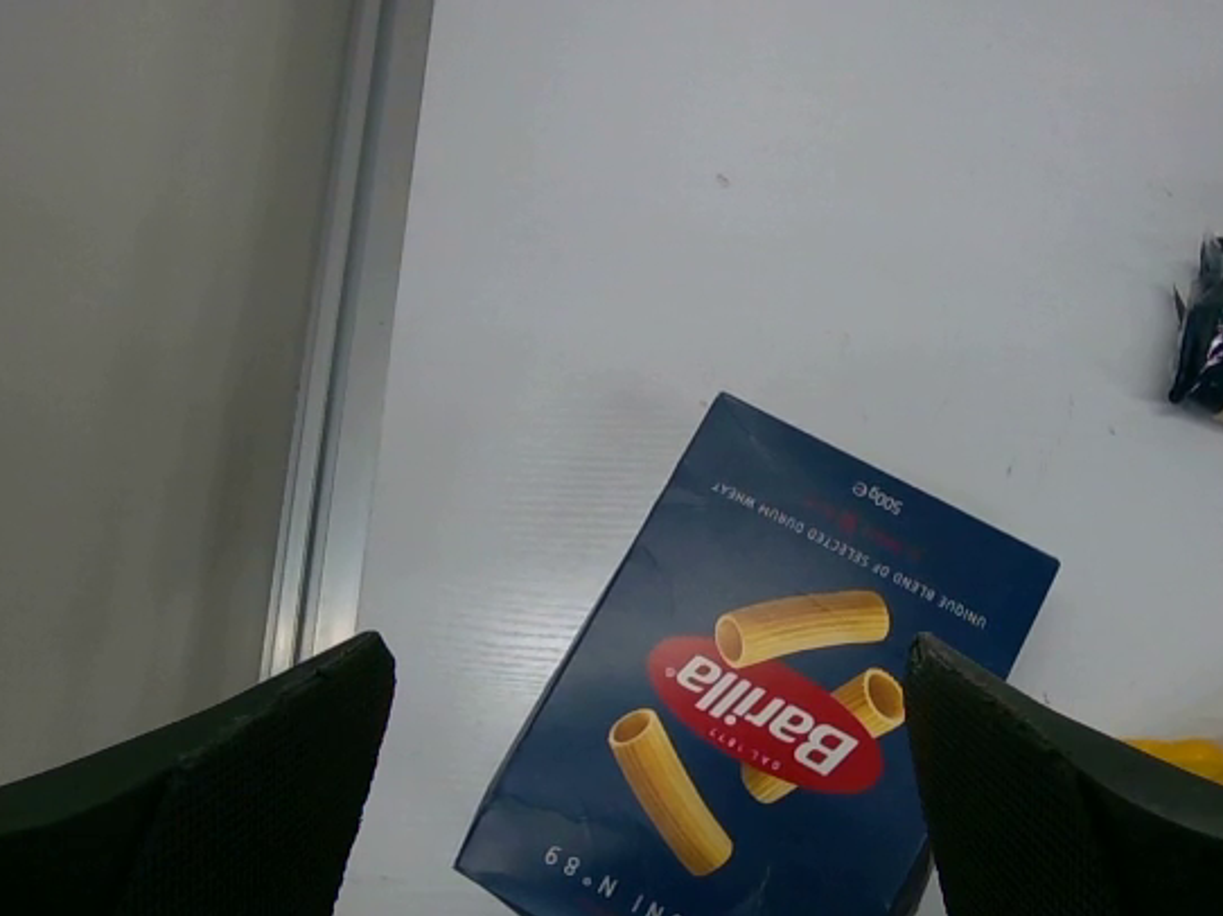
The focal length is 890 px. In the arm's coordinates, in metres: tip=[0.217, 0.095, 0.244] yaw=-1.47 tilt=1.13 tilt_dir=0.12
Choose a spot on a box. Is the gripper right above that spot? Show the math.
Box: pixel (763, 734)
Going straight down, the gripper lands at: (682, 710)
Error right in the picture ~ 0.027 m
Error up in the picture ~ -0.008 m
Picture right, in the arm's axes = (cos(yaw), sin(yaw)) = (cos(-1.47), sin(-1.47)) = (0.101, -0.995)
Picture up, in the arm's axes = (-sin(yaw), cos(yaw)) = (0.995, 0.101)
Move = error right * picture right + error up * picture up = 0.027 * (0.101, -0.995) + (-0.008) * (0.995, 0.101) = (-0.005, -0.028) m
New position = tip + move = (0.217, 0.095) + (-0.005, -0.028) = (0.212, 0.067) m
Length of the move = sqrt((-0.005)**2 + (-0.028)**2) = 0.028 m
Lined up (within 0.02 m)? 0.028 >= 0.02, so no
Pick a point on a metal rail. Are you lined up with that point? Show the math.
Metal rail: pixel (339, 339)
Going straight down, the gripper lands at: (682, 710)
Error right in the picture ~ -0.169 m
Error up in the picture ~ 0.180 m
Picture right, in the arm's axes = (cos(yaw), sin(yaw)) = (cos(-1.47), sin(-1.47)) = (0.101, -0.995)
Picture up, in the arm's axes = (-sin(yaw), cos(yaw)) = (0.995, 0.101)
Move = error right * picture right + error up * picture up = -0.169 * (0.101, -0.995) + 0.180 * (0.995, 0.101) = (0.162, 0.186) m
New position = tip + move = (0.217, 0.095) + (0.162, 0.186) = (0.379, 0.281) m
Length of the move = sqrt(0.162**2 + 0.186**2) = 0.247 m
Lined up (within 0.02 m)? 0.247 >= 0.02, so no
